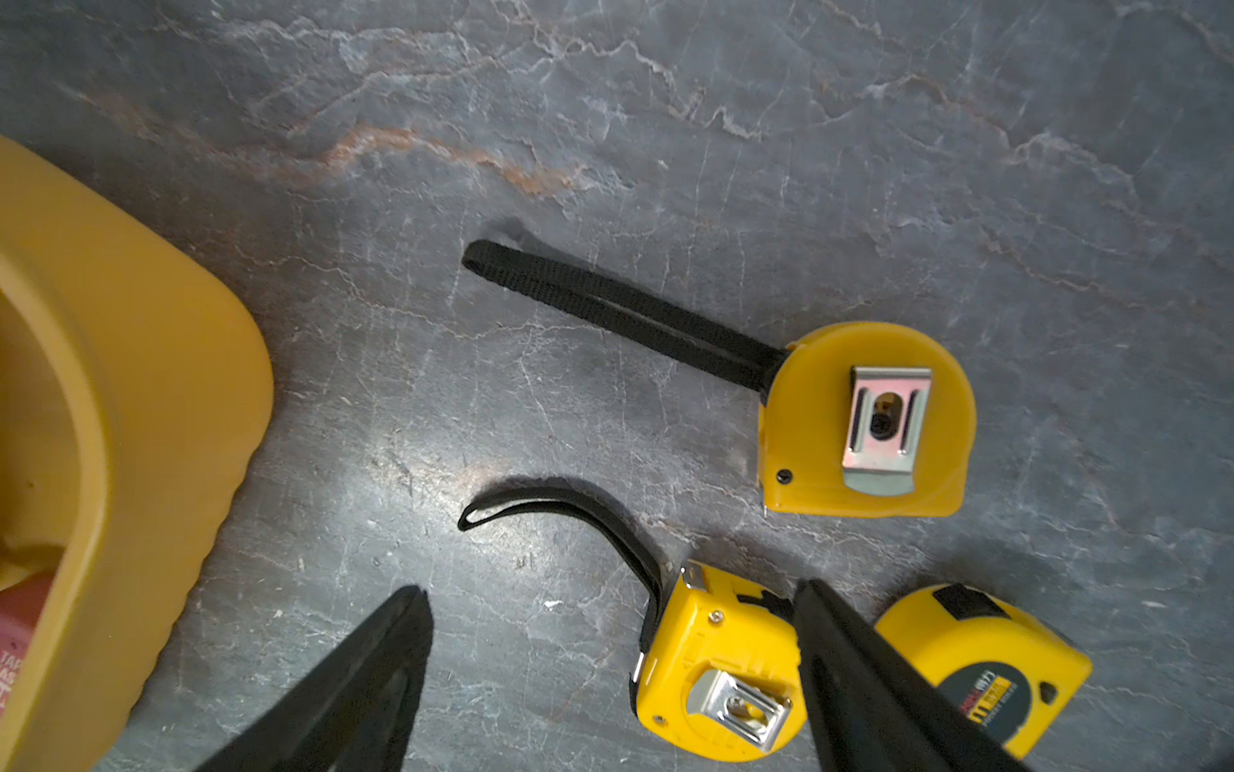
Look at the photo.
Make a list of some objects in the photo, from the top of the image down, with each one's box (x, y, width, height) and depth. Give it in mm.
1. yellow tape measure: [463, 241, 513, 276], 122 mm
2. yellow tape measure: [458, 485, 348, 277], 145 mm
3. yellow tape measure: [875, 584, 217, 174], 138 mm

